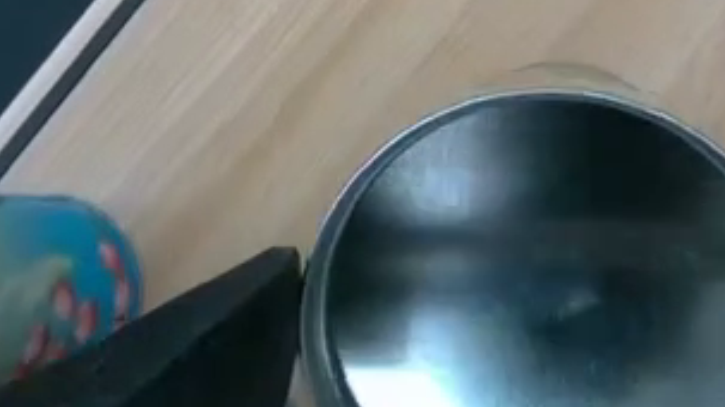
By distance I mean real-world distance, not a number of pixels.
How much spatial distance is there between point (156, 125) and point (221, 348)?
0.187m

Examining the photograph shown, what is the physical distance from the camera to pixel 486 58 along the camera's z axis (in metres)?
0.230

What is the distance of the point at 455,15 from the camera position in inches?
9.15

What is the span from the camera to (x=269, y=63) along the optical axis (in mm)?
248

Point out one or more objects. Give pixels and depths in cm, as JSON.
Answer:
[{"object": "can", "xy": [546, 317], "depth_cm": 11.0}]

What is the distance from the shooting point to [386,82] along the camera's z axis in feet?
0.780

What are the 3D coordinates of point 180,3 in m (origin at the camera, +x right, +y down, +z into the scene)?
(-0.058, -0.065, 0.258)

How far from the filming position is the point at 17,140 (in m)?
0.290

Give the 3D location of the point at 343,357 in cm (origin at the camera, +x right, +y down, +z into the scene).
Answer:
(-0.2, 2.2, 11.3)

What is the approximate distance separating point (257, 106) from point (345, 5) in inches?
1.65

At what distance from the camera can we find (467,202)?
0.360 ft

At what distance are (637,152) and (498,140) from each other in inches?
0.76

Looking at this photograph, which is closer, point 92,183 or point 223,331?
point 223,331

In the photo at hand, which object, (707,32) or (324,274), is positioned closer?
(324,274)

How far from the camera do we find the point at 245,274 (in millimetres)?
100

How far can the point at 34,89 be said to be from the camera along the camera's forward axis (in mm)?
289

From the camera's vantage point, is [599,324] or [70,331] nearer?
[599,324]

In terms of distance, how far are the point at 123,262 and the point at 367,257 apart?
0.511 feet
